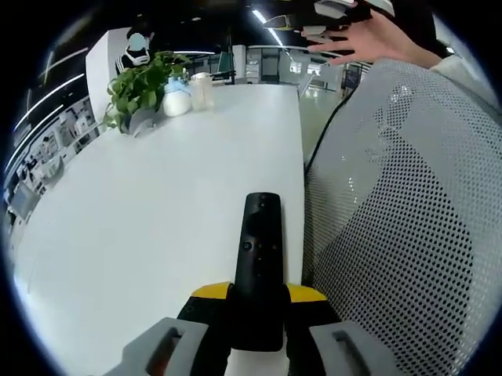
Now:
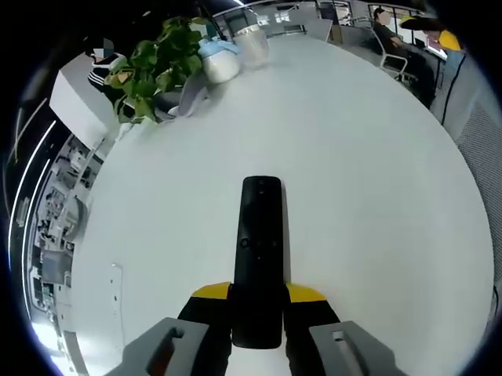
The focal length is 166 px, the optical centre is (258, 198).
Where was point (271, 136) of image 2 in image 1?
[139, 164]
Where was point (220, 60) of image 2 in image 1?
[175, 98]
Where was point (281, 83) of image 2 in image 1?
[189, 128]
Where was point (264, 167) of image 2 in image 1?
[121, 180]
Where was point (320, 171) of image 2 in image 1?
[132, 189]
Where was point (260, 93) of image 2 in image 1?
[170, 133]
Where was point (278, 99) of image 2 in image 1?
[171, 140]
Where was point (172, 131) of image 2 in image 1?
[122, 143]
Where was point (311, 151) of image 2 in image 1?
[141, 177]
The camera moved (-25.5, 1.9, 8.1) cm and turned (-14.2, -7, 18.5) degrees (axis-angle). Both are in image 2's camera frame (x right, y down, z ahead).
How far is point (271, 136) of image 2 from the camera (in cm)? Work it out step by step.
Match in image 1: (139, 164)
Lens distortion: too large to triangulate
Depth ≈ 21.0 cm
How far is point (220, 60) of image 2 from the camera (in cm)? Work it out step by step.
Match in image 1: (175, 98)
Lens distortion: too large to triangulate
Depth ≈ 32.1 cm
